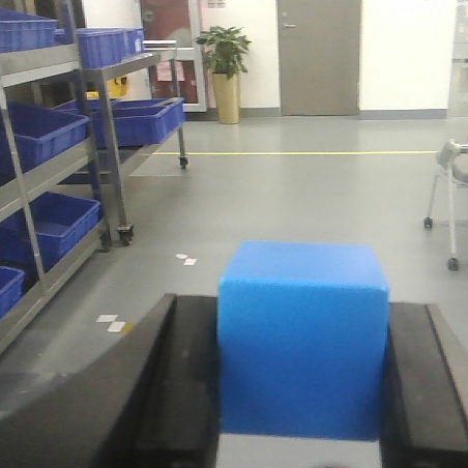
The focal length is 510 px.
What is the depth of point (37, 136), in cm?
227.0
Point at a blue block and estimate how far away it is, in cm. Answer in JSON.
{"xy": [303, 305], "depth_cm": 9.5}
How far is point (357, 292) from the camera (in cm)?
9.4
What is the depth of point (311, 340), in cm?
9.6
